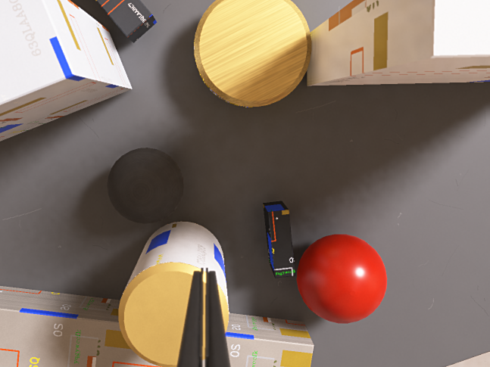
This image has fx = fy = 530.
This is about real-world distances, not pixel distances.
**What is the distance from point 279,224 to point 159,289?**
5 in

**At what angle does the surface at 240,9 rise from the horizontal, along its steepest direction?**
0 deg

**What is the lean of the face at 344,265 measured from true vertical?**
54 deg

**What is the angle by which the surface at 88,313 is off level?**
90 deg

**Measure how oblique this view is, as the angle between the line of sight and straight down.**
9 deg

